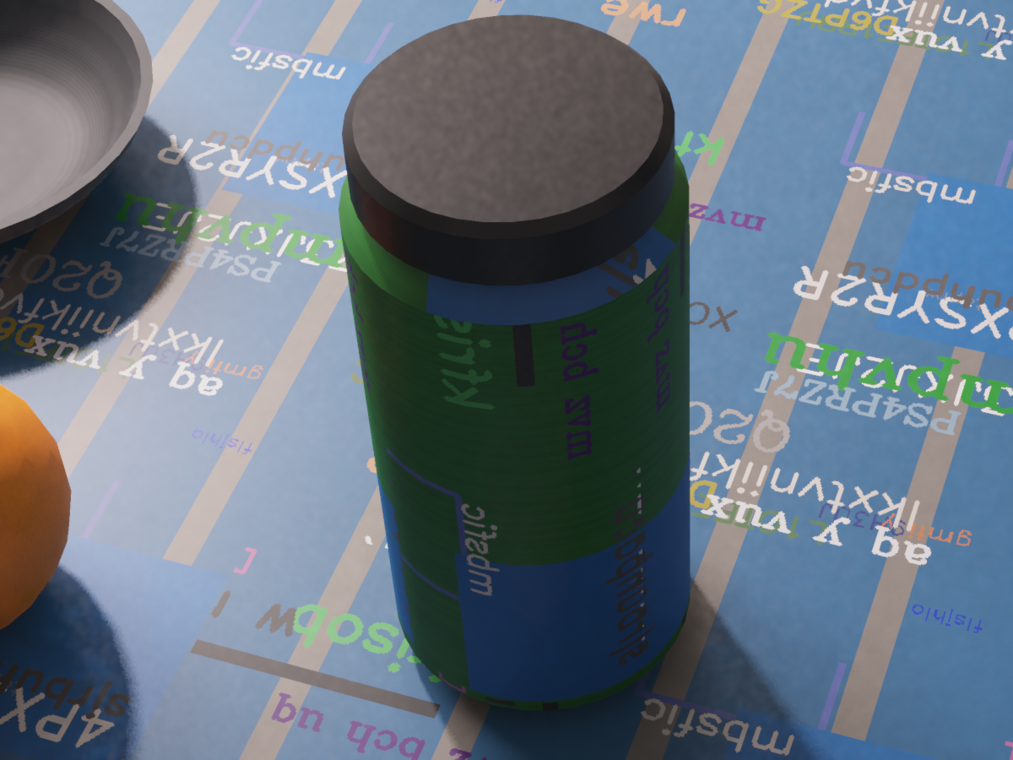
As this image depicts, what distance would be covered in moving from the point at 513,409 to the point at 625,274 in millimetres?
33

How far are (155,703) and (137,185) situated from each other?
16.3cm

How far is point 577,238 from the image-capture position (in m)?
0.408

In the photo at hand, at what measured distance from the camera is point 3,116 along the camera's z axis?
639 mm

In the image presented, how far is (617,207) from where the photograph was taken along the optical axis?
1.340 feet

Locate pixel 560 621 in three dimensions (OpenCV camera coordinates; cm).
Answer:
(1.1, 4.7, 47.9)

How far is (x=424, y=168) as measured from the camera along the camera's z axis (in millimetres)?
415

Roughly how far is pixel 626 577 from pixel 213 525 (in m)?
0.114

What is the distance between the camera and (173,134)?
0.637m

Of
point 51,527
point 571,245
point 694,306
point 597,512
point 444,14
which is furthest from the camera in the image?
point 444,14

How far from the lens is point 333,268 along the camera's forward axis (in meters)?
0.600

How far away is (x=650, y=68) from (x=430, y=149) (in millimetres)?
43

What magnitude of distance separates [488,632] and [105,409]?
0.439 ft

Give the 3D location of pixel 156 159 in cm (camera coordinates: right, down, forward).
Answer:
(-9.1, -5.7, 63.1)

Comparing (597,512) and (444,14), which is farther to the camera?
(444,14)

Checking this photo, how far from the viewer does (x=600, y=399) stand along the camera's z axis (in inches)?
17.14

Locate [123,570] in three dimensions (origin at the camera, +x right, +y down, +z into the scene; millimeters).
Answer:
(-85, 42, 540)

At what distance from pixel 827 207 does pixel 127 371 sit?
0.176 m

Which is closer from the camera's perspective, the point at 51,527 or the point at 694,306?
the point at 51,527

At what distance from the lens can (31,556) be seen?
50.4cm

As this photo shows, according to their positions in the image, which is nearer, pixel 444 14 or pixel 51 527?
pixel 51 527

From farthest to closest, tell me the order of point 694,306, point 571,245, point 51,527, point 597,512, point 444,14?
point 444,14
point 694,306
point 51,527
point 597,512
point 571,245

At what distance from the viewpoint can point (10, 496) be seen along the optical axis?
1.633 ft
